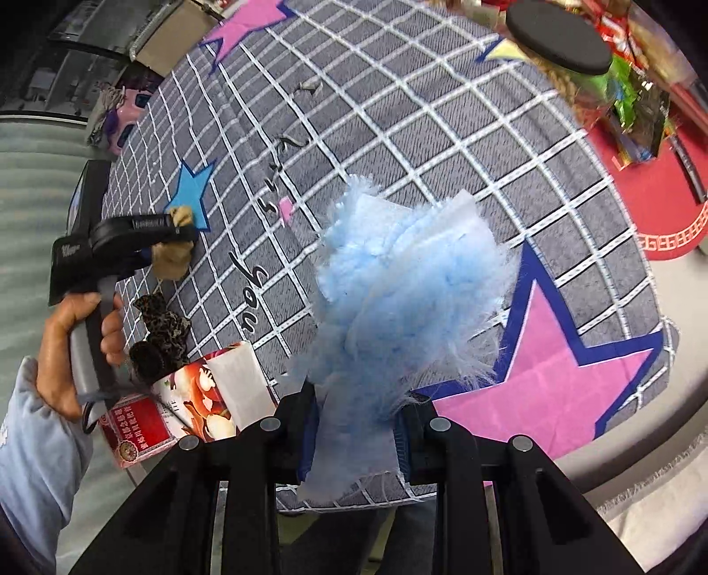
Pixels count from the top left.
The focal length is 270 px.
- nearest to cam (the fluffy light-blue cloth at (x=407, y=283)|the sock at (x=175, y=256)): The fluffy light-blue cloth
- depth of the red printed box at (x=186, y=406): 21 cm
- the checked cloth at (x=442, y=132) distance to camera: 17 cm
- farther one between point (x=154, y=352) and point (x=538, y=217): Point (x=154, y=352)
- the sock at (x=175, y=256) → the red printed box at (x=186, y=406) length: 16 cm
